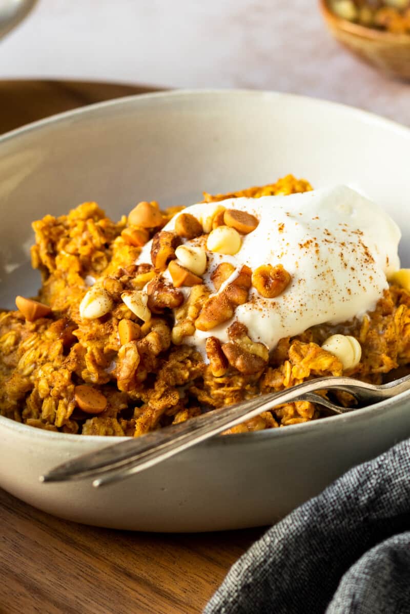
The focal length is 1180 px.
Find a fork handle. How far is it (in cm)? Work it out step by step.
Pixel: (170, 439)
Endpoints: (42, 481), (327, 380)
Size in pixels = sqrt((327 - 42)**2 + (481 - 380)**2) = 302 px
Physical size ~ 7.5 cm
Depth = focal length * physical size / size in pixels = 1180 * 7.5 / 302 = 29.3 cm
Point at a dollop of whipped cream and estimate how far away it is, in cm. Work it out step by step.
Pixel: (312, 255)
Endpoints: (187, 292), (399, 235)
Size in pixels = sqrt((399 - 187)**2 + (292 - 235)**2) = 220 px
Physical size ~ 6.6 cm
Depth = focal length * physical size / size in pixels = 1180 * 6.6 / 220 = 35.4 cm
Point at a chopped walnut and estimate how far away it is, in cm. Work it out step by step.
Pixel: (225, 301)
Endpoints: (199, 329), (251, 271)
Size in pixels = sqrt((251 - 199)**2 + (329 - 271)**2) = 78 px
Physical size ~ 2.3 cm
Depth = focal length * physical size / size in pixels = 1180 * 2.3 / 78 = 34.8 cm
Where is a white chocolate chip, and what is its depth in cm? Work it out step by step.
Pixel: (344, 349)
Endpoints: (328, 337), (360, 361)
Size in pixels = sqrt((360 - 328)**2 + (361 - 337)**2) = 40 px
Physical size ~ 1.1 cm
Depth = focal length * physical size / size in pixels = 1180 * 1.1 / 40 = 32.5 cm
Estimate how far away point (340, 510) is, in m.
0.302
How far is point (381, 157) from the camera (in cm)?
46.4
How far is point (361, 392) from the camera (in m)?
0.339
